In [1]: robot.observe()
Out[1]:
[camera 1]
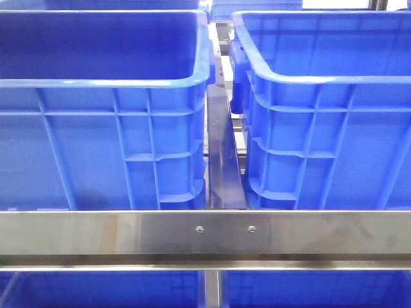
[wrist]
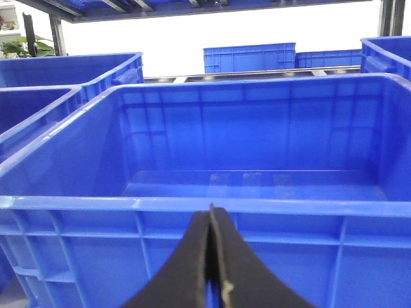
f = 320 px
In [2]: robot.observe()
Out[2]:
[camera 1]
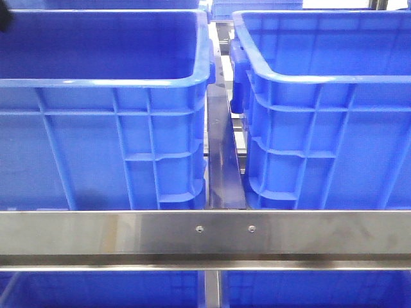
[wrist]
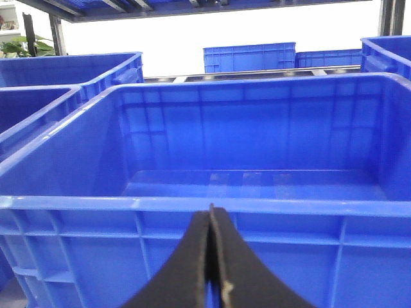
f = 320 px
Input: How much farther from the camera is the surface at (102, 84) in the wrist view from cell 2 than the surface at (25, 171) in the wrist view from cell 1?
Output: 28.7 cm
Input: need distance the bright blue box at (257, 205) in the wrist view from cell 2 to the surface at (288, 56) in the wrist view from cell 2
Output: 138.1 cm
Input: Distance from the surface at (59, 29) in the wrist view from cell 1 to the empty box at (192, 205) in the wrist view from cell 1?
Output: 220.7 cm
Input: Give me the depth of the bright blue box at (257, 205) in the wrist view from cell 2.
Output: 20.7 cm
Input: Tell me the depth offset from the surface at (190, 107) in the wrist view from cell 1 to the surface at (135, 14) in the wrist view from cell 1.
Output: 157.7 cm
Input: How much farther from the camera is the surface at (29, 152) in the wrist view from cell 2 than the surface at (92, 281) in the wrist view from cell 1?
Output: 4.9 cm
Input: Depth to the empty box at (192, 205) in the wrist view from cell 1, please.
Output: 21.5 cm
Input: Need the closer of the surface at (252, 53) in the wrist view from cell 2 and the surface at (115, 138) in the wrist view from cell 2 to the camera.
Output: The surface at (115, 138) in the wrist view from cell 2
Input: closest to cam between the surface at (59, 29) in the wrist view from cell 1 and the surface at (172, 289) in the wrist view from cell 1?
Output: The surface at (172, 289) in the wrist view from cell 1
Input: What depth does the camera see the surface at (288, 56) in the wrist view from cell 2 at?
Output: 146.2 cm
